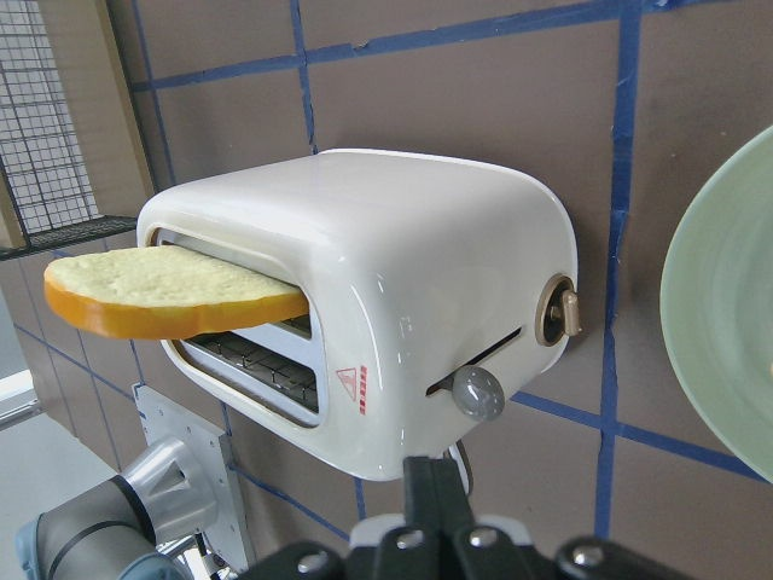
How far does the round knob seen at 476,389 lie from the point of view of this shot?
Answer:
22.2 cm
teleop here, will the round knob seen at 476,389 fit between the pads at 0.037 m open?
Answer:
yep
